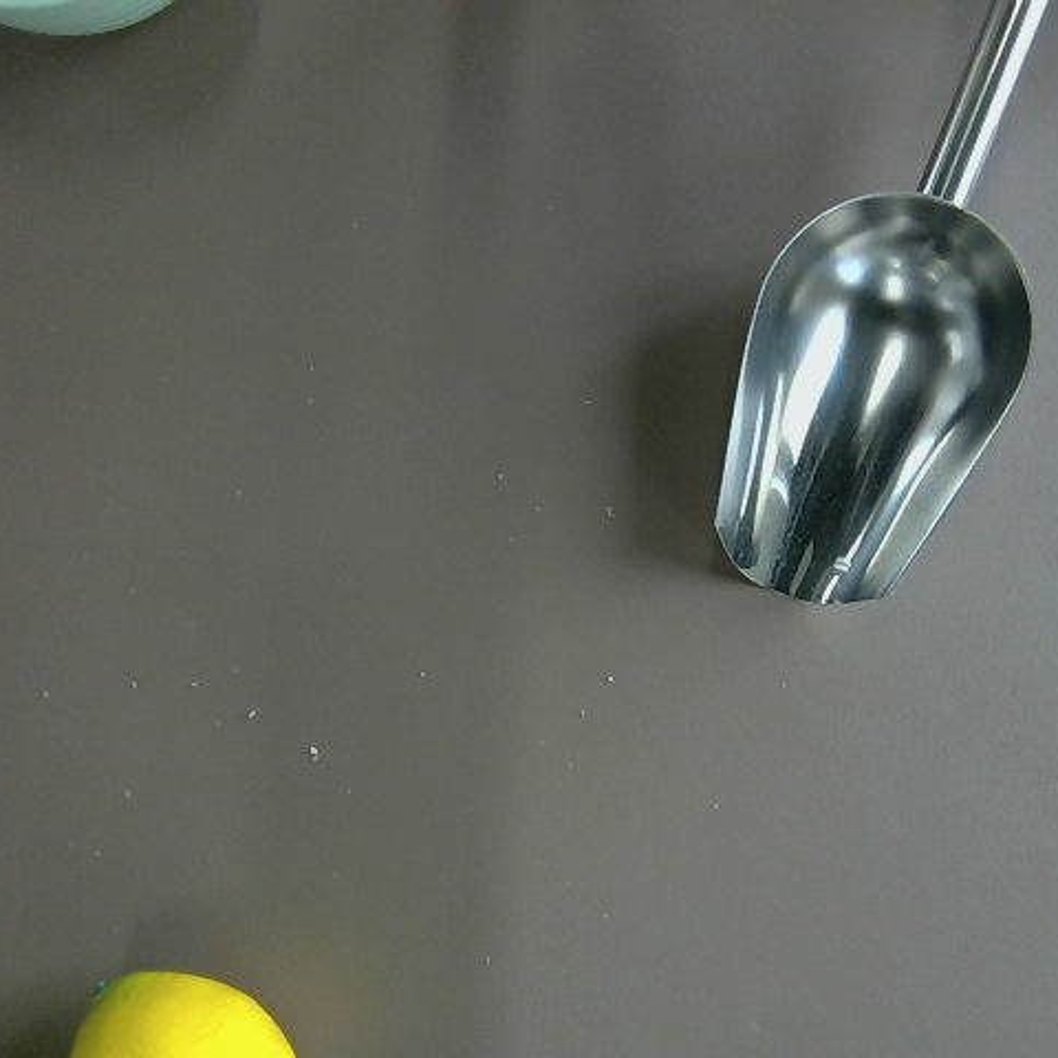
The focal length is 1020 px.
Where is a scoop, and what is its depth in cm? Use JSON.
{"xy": [893, 318], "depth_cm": 38.3}
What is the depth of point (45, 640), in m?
0.382
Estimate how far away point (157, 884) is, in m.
0.376
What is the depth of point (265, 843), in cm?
37.9
